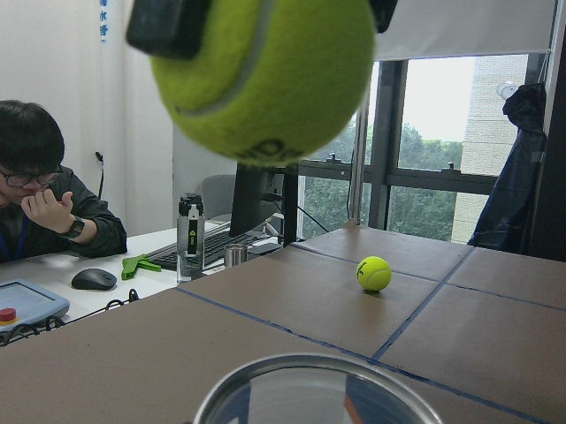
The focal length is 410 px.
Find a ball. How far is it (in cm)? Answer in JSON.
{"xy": [274, 83], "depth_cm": 11.0}
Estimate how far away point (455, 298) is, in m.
0.799
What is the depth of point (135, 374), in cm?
49.7
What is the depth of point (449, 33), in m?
2.233
